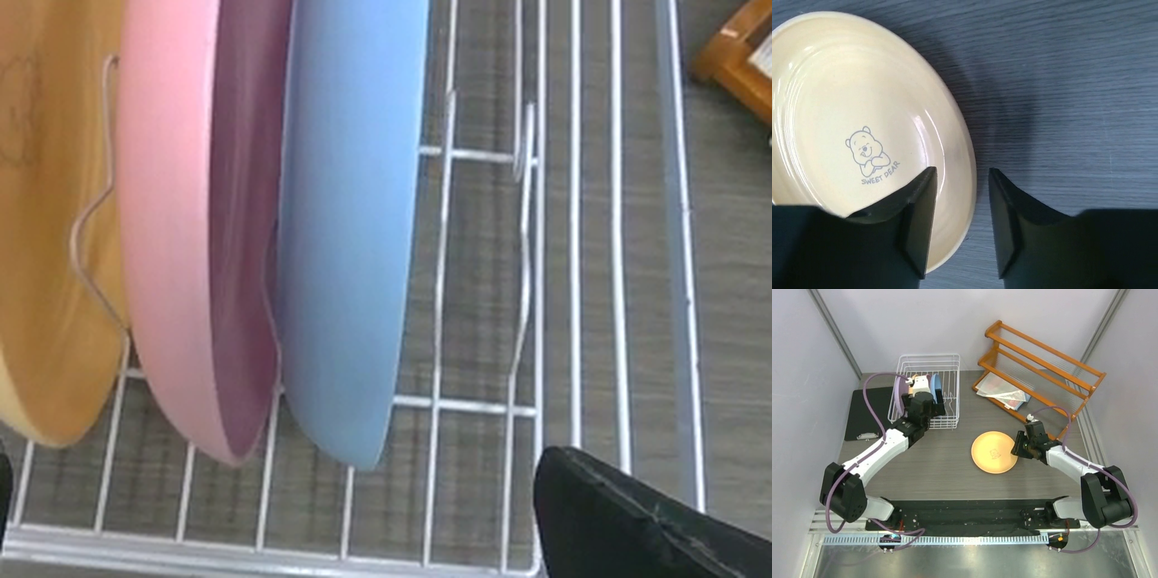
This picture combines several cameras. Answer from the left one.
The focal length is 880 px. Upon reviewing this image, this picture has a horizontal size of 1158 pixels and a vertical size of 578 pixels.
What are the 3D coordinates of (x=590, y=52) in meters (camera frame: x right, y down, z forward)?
(0.096, -0.112, 0.438)

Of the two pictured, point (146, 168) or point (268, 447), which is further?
point (268, 447)

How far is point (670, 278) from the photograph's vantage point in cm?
40.0

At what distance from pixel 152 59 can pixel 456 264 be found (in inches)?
8.75

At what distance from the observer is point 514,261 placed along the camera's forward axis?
39.1cm

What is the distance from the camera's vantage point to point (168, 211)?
18.6cm

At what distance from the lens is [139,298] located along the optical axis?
196 mm

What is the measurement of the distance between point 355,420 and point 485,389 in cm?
15.7

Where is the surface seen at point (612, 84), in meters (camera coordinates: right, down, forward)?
(0.105, -0.095, 0.431)

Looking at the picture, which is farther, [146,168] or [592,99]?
[592,99]

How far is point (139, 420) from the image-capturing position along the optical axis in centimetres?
33.9

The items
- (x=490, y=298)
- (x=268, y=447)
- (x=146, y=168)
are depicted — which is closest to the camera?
(x=146, y=168)

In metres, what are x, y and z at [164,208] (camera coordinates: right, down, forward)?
(-0.048, -0.017, 0.186)

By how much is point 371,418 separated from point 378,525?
0.137 m

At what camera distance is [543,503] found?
0.149 meters

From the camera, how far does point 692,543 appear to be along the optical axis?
10.0cm

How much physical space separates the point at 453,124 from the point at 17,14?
0.206 metres

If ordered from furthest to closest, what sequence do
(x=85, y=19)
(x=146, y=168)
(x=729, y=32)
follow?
(x=729, y=32) > (x=85, y=19) > (x=146, y=168)

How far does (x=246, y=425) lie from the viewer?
0.242 m

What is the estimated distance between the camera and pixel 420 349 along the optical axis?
1.213 feet

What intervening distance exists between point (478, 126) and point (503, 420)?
0.137 m

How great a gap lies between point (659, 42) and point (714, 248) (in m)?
0.107

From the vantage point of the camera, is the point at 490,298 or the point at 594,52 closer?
the point at 490,298
